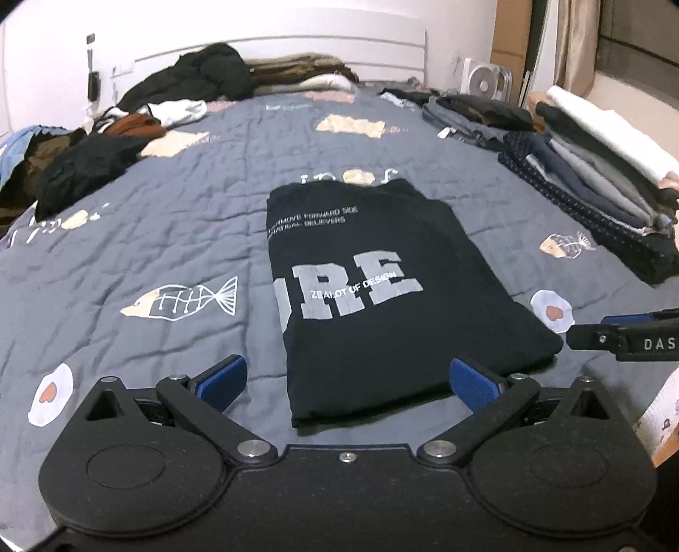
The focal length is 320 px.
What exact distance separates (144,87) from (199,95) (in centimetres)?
33.3

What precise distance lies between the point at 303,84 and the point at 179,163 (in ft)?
3.108

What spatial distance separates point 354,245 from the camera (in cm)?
34.3

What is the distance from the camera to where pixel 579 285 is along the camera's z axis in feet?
1.154

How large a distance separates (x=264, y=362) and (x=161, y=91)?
140.3 centimetres

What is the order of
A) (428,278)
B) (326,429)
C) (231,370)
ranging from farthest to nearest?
1. (428,278)
2. (326,429)
3. (231,370)

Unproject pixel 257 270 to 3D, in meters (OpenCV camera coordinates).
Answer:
(-0.100, -0.010, 0.340)

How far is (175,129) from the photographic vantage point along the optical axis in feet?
2.639

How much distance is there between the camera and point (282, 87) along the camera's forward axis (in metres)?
1.231

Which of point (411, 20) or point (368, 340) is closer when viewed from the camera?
point (368, 340)

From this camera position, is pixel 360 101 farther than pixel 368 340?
Yes

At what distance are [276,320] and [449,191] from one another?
0.398m

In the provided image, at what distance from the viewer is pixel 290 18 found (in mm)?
1248

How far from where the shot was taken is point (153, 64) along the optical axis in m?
1.182

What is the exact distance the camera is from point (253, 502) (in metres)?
0.044

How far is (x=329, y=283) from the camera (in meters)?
0.301

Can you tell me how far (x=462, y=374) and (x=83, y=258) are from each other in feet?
1.557

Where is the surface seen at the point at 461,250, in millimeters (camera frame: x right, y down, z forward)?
(128, -34, 345)

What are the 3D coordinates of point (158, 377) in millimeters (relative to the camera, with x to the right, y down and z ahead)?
(-161, 82, 224)

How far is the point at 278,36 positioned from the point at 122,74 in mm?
931

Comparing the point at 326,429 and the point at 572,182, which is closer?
the point at 326,429

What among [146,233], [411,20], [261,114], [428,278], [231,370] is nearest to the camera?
[231,370]

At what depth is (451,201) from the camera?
19.81 inches
